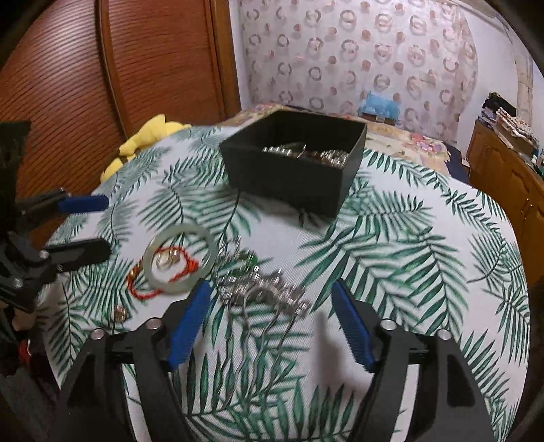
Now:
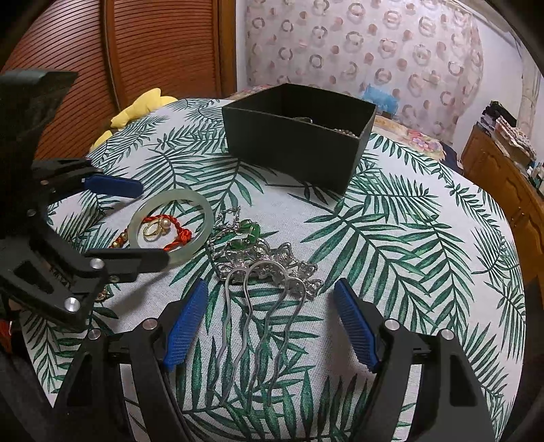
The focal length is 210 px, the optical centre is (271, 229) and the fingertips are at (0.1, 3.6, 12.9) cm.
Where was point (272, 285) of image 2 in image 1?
[267, 307]
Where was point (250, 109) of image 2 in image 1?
[245, 144]
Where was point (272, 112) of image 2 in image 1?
[265, 145]
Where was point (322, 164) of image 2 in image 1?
[312, 192]
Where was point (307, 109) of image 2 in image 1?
[301, 135]
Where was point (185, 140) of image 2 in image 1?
[189, 173]
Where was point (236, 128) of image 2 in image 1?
[232, 164]
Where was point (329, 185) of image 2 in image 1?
[321, 210]
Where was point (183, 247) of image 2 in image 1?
[191, 275]
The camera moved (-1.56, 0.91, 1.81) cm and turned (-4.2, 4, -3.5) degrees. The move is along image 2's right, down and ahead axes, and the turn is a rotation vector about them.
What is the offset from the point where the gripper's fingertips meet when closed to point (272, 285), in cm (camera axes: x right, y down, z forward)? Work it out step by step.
Match in image 1: (267, 307)
Lens distortion: small
With the camera's turn undone = (267, 307) rotated by (4.2, -4, 3.5) degrees = (248, 289)
Shift in x = 248 − 272 = -24 px
Pixels from centre = 248 − 271 = -23 px
Depth = (focal length × move right − pixels from centre × move ahead) ÷ shift = (210 × (-1.56) − (-23) × 1.81) ÷ (-24) = (-327.6 − (-41.63)) ÷ (-24) = -285.97 ÷ (-24) = 11.9 cm
Right of the camera = (x − centre x) × depth ÷ focal length = (272 − 271) × 11.9 ÷ 210 = 0.1 cm
Down from the camera = (y − centre y) × depth ÷ focal length = (285 − 229) × 11.9 ÷ 210 = 3.2 cm
Offset = (right, down, depth) − fingertips = (0.1, 3.2, 11.9) − (0.1, 3.6, 12.9) = (0.0, -0.4, -1.0) cm
Is that point where the fingertips would close? yes
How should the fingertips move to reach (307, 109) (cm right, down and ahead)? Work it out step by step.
Match in image 1: (301, 135)
Lens distortion: too large to triangulate
Depth by eye ≈ 24.3 cm
Right of the camera ≈ 4.8 cm
Down from the camera ≈ -15.9 cm
Offset = (right, down, depth) − fingertips = (4.8, -15.9, 24.3) − (0.1, 3.6, 12.9) = (4.7, -19.5, 11.4) cm
Is that point where the fingertips would close? no
